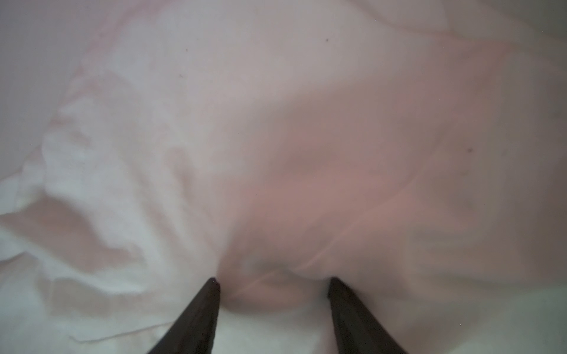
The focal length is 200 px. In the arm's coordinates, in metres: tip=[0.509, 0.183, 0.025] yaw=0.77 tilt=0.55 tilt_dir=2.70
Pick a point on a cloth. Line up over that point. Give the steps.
Cloth: pixel (274, 145)
Going straight down, the gripper lands at: (276, 278)
Offset right in the picture ≈ 0.000 m
Offset up in the picture ≈ 0.066 m
Picture right, in the arm's axes = (cos(yaw), sin(yaw)) = (cos(0.77), sin(0.77)) = (0.718, 0.696)
Picture up, in the arm's axes = (-sin(yaw), cos(yaw)) = (-0.696, 0.718)
Move = offset right × picture right + offset up × picture up = 0.000 × (0.718, 0.696) + 0.066 × (-0.696, 0.718) = (-0.046, 0.047) m
New position = tip + move = (0.509, 0.183) + (-0.046, 0.047) = (0.463, 0.230) m
Distance to move = √((-0.046)² + 0.047²) = 0.066 m
Already lined up (within 0.02 m)? 0.066 ≥ 0.02, so no
